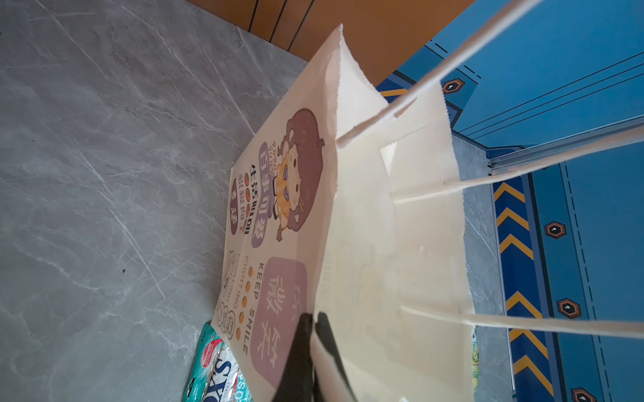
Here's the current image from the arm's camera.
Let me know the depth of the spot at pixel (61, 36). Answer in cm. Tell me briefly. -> The spot at pixel (61, 36) sits 27.2 centimetres from the camera.
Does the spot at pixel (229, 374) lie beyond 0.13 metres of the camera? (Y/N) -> Y
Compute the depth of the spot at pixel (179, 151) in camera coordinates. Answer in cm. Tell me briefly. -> The estimated depth of the spot at pixel (179, 151) from the camera is 31.4 centimetres.
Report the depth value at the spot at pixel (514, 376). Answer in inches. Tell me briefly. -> The spot at pixel (514, 376) has a depth from the camera of 26.5 inches.
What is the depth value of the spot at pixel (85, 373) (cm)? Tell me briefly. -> From the lens, the spot at pixel (85, 373) is about 23.8 centimetres away.
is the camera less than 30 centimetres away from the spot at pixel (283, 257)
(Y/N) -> Y
